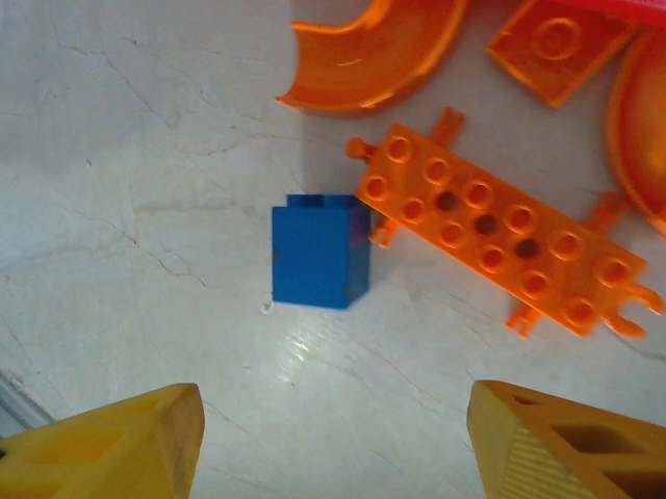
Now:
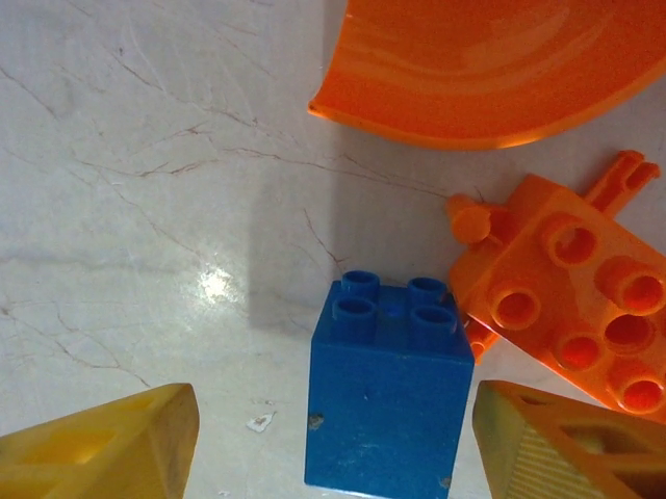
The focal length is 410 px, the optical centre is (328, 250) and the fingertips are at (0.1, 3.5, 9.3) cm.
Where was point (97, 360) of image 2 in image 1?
[178, 270]
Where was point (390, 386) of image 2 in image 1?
[310, 230]
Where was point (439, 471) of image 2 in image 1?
[339, 282]
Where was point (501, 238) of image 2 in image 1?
[371, 155]
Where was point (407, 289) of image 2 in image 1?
[335, 196]
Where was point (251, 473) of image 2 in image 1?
[262, 347]
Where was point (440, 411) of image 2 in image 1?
[335, 242]
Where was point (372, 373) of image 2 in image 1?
[301, 223]
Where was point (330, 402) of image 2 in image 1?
[282, 244]
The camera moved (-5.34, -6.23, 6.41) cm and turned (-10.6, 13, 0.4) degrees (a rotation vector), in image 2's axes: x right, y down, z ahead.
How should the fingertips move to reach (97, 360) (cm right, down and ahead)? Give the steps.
In image 1: (178, 270)
Lens distortion: small
With the camera's turn undone = (178, 270) rotated by (10.6, -13, -0.4) degrees = (59, 193)
Disparity in y = 193 − 360 = -167 px
Pixels from centre = 193 − 250 = -57 px
Depth = (focal length × move down − pixels from centre × move ahead) / disparity = (410 × (-6.23) − (-57) × 6.41) / (-167) = (-2554.3 − (-365.37)) / (-167) = -2188.93 / (-167) = 13.1 cm
Right of the camera = (x − centre x) × depth / focal length = (97 − 328) × 13.1 / 410 = -7.4 cm
Down from the camera = (y − centre y) × depth / focal length = (360 − 250) × 13.1 / 410 = 3.5 cm
Offset = (right, down, depth) − fingertips = (-7.4, 3.5, 13.1) − (0.1, 3.5, 9.3) = (-7.5, 0.0, 3.8) cm
Between the fingers? no
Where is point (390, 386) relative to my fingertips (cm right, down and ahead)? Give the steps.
In image 1: (310, 230)
Lens distortion: small
With the camera's turn undone = (310, 230) rotated by (10.6, -13, -0.4) degrees = (212, 150)
Disparity in y = 150 − 386 = -236 px
Pixels from centre = 150 − 250 = -100 px
Depth = (focal length × move down − pixels from centre × move ahead) / disparity = (410 × (-6.23) − (-100) × 6.41) / (-236) = (-2554.3 − (-641)) / (-236) = -1913.3 / (-236) = 8.1 cm
Right of the camera = (x − centre x) × depth / focal length = (390 − 328) × 8.1 / 410 = 1.2 cm
Down from the camera = (y − centre y) × depth / focal length = (386 − 250) × 8.1 / 410 = 2.7 cm
Offset = (right, down, depth) − fingertips = (1.2, 2.7, 8.1) − (0.1, 3.5, 9.3) = (1.1, -0.8, -1.2) cm
Between the fingers? maybe
